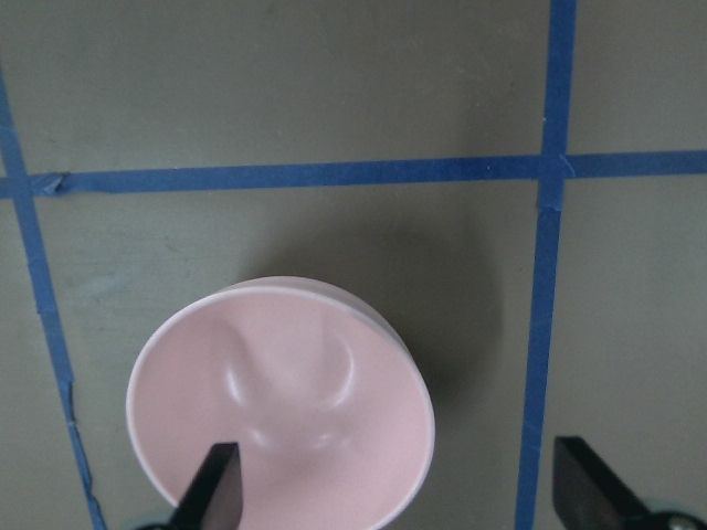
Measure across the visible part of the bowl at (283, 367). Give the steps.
Physical size: about 11.6 cm
Opposite edges: (126, 403), (430, 403)
Size in the image = 430 - 126 = 304 px
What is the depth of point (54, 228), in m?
0.233
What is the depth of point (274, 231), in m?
0.227
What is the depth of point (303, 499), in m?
0.230
